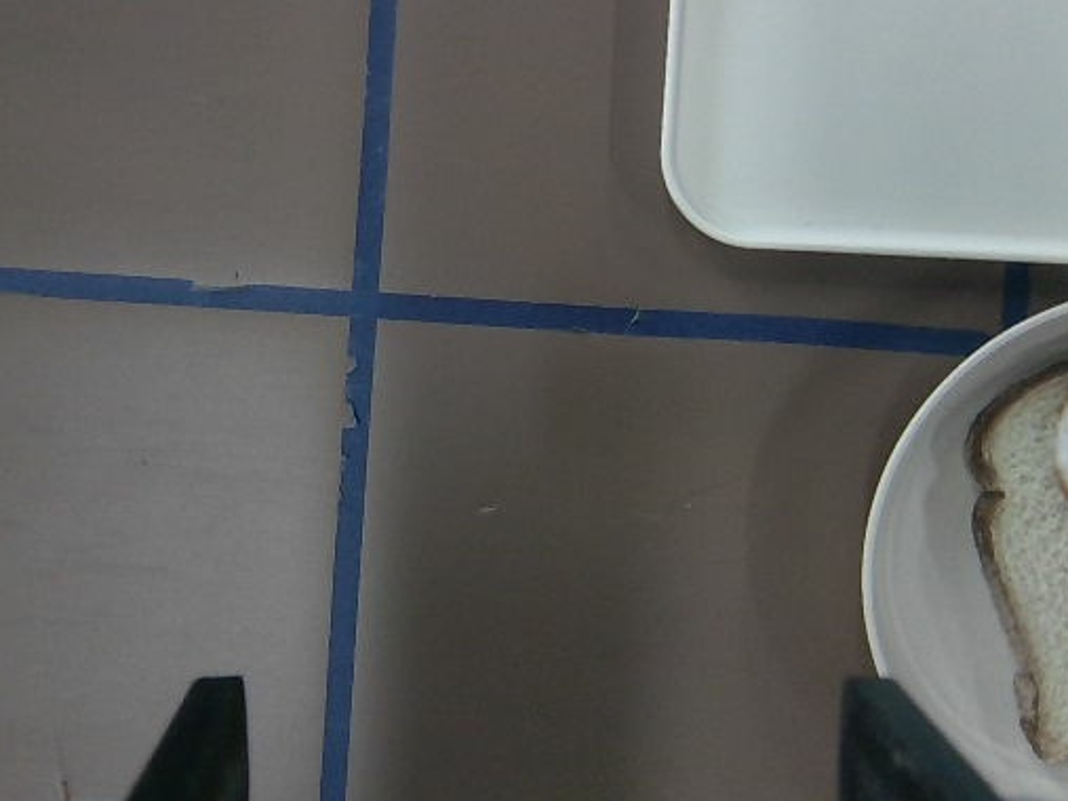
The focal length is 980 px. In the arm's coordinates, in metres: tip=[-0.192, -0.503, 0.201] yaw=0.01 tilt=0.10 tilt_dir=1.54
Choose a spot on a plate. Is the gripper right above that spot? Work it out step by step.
Plate: pixel (934, 631)
Spot straight below the gripper: (497, 497)
Error right in the picture: about 0.159 m
Error up in the picture: about -0.053 m
Picture right, in the arm's axes = (cos(yaw), sin(yaw)) = (cos(0.01), sin(0.01)) = (1.000, 0.010)
Picture up, in the arm's axes = (-sin(yaw), cos(yaw)) = (-0.010, 1.000)
Move = error right * picture right + error up * picture up = 0.159 * (1.000, 0.010) + (-0.053) * (-0.010, 1.000) = (0.160, -0.051) m
Goal = tip + move = (-0.192, -0.503) + (0.160, -0.051) = (-0.032, -0.554) m
Length of the move = sqrt(0.160^2 + (-0.051)^2) = 0.168 m
Lined up (within 0.02 m)? 0.168 >= 0.02, so no
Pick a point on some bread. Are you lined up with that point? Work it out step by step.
Bread: pixel (1060, 589)
Spot straight below the gripper: (497, 497)
Error right in the picture: about 0.199 m
Error up in the picture: about -0.034 m
Picture right, in the arm's axes = (cos(yaw), sin(yaw)) = (cos(0.01), sin(0.01)) = (1.000, 0.010)
Picture up, in the arm's axes = (-sin(yaw), cos(yaw)) = (-0.010, 1.000)
Move = error right * picture right + error up * picture up = 0.199 * (1.000, 0.010) + (-0.034) * (-0.010, 1.000) = (0.199, -0.032) m
Goal = tip + move = (-0.192, -0.503) + (0.199, -0.032) = (0.007, -0.535) m
Length of the move = sqrt(0.199^2 + (-0.032)^2) = 0.202 m
Lined up (within 0.02 m)? 0.202 >= 0.02, so no
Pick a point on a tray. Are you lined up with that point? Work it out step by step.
Tray: pixel (898, 57)
Spot straight below the gripper: (497, 497)
Error right in the picture: about 0.149 m
Error up in the picture: about 0.158 m
Picture right, in the arm's axes = (cos(yaw), sin(yaw)) = (cos(0.01), sin(0.01)) = (1.000, 0.010)
Picture up, in the arm's axes = (-sin(yaw), cos(yaw)) = (-0.010, 1.000)
Move = error right * picture right + error up * picture up = 0.149 * (1.000, 0.010) + 0.158 * (-0.010, 1.000) = (0.147, 0.159) m
Goal = tip + move = (-0.192, -0.503) + (0.147, 0.159) = (-0.045, -0.344) m
Length of the move = sqrt(0.147^2 + 0.159^2) = 0.217 m
Lined up (within 0.02 m)? 0.217 >= 0.02, so no
